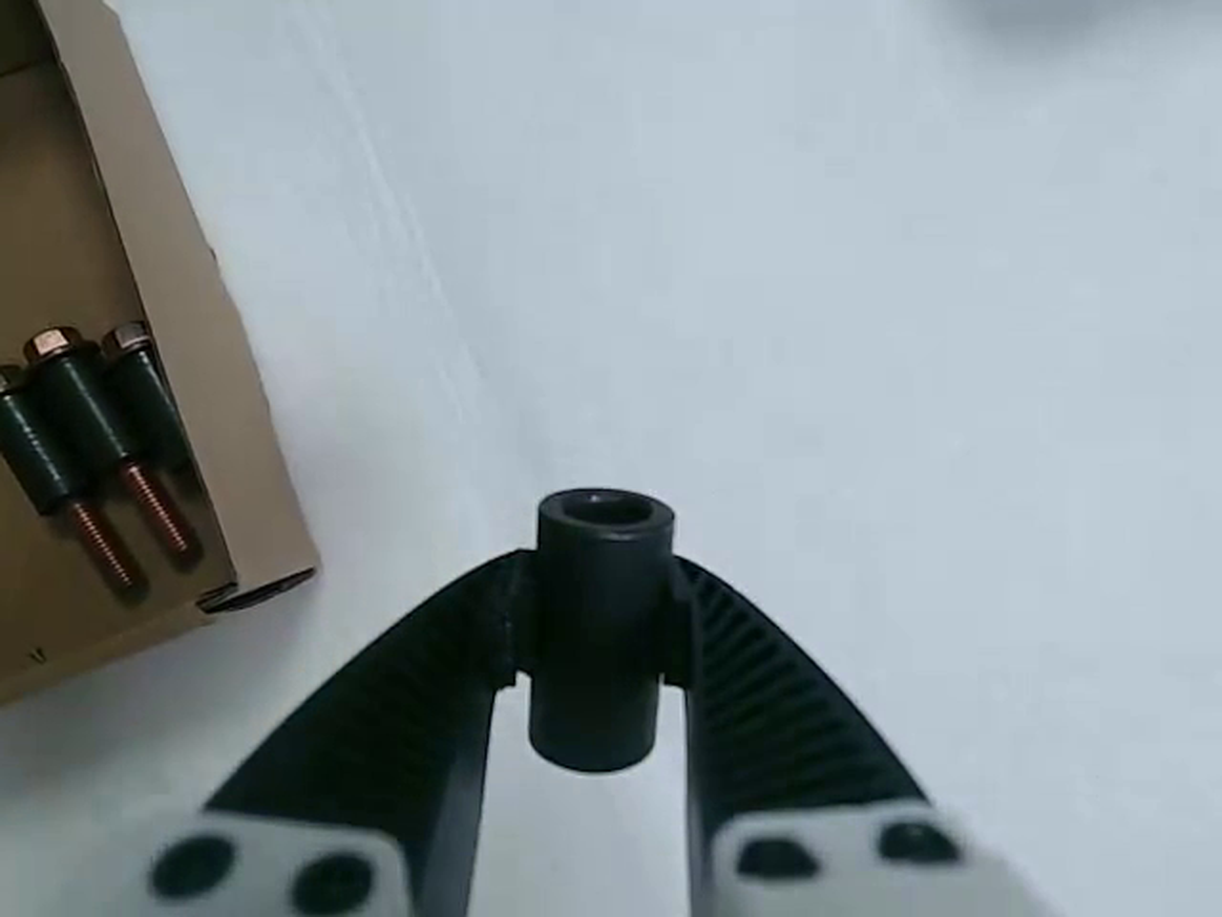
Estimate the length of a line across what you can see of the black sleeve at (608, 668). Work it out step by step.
Physical size ≈ 4.4 cm
Edges: (603, 771), (618, 489)
Size in pixels = √((618 − 603)² + (771 − 489)²) = 282 px
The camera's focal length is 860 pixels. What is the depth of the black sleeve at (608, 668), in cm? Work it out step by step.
Depth = focal length × physical size / size in pixels = 860 × 4.4 / 282 = 13.4 cm
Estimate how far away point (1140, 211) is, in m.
0.245
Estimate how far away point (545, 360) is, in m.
0.252
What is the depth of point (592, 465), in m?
0.251
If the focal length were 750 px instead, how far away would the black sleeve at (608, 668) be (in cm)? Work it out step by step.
Depth = focal length × physical size / size in pixels = 750 × 4.4 / 282 = 11.7 cm
